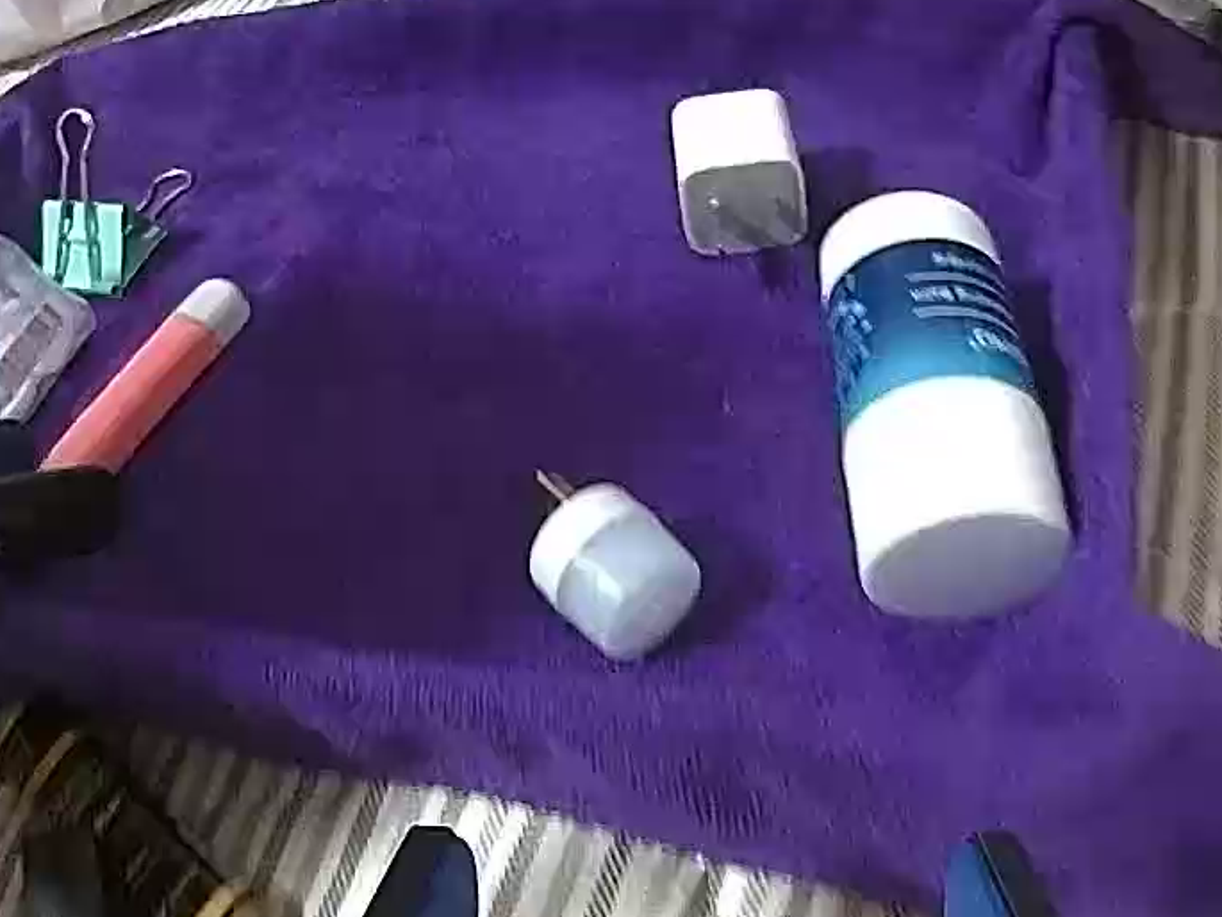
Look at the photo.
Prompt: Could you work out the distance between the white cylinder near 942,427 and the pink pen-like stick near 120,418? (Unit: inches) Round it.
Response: A string stretched from the white cylinder near 942,427 to the pink pen-like stick near 120,418 would measure 7 inches.

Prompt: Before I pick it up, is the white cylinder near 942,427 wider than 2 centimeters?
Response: yes

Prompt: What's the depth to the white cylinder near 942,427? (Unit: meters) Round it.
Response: The estimated depth of the white cylinder near 942,427 from the camera is 0.17 meters.

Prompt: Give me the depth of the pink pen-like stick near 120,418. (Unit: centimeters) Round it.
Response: The pink pen-like stick near 120,418 lies at roughly 23 centimeters from the camera.

